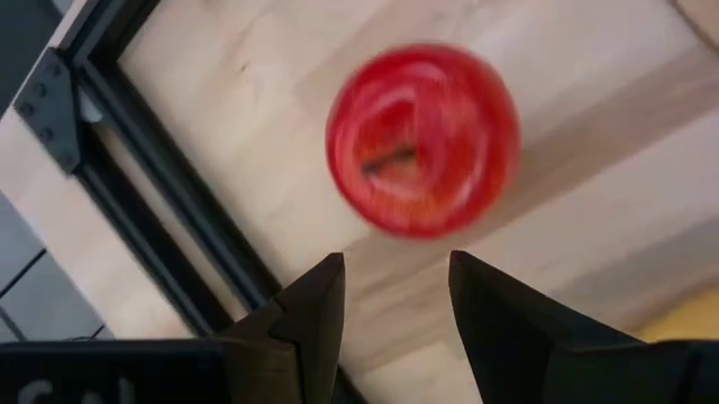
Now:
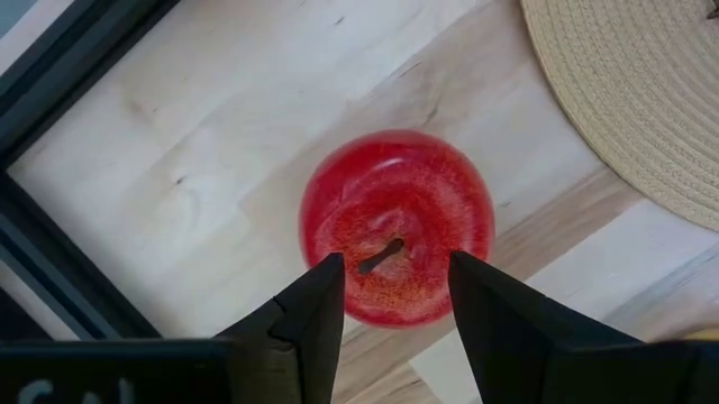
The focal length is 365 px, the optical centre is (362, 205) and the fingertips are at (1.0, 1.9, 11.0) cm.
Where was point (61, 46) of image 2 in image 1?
out of view
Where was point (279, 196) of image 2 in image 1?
[328, 81]
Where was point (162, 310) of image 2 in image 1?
[231, 192]
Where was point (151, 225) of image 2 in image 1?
[222, 108]
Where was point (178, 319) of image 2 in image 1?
[243, 202]
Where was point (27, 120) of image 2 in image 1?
[127, 11]
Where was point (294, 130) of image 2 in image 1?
[344, 16]
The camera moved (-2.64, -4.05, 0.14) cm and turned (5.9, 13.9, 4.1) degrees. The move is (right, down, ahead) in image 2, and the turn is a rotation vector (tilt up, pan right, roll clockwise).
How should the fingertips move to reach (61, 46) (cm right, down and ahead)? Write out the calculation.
Same point in image 1: out of view, so can't triangulate
Depth ≈ 17.8 cm
Right of the camera ≈ -14.9 cm
Down from the camera ≈ -7.9 cm
Offset = (right, down, depth) − fingertips = (-14.9, -7.9, 17.8) − (1.0, 1.9, 11.0) = (-15.9, -9.8, 6.8) cm
Between the fingers? no
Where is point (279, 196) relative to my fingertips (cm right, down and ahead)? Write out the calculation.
Same point in image 1: (328, 81)
Lens distortion: small
With the camera's turn undone = (328, 81) rotated by (-5.9, -13.9, -4.1) degrees = (229, 122)
Disparity in y = 122 − 196 = -74 px
Pixels from centre = 122 − 205 = -83 px
Depth = (focal length × move down − pixels from centre × move ahead) / disparity = (365 × (-4.05) − (-83) × 0.14) / (-74) = (-1478.25 − (-11.62)) / (-74) = -1466.63 / (-74) = 19.8 cm
Right of the camera = (x − centre x) × depth / focal length = (279 − 362) × 19.8 / 365 = -4.5 cm
Down from the camera = (y − centre y) × depth / focal length = (196 − 205) × 19.8 / 365 = -0.5 cm
Offset = (right, down, depth) − fingertips = (-4.5, -0.5, 19.8) − (1.0, 1.9, 11.0) = (-5.5, -2.4, 8.8) cm
Between the fingers? no
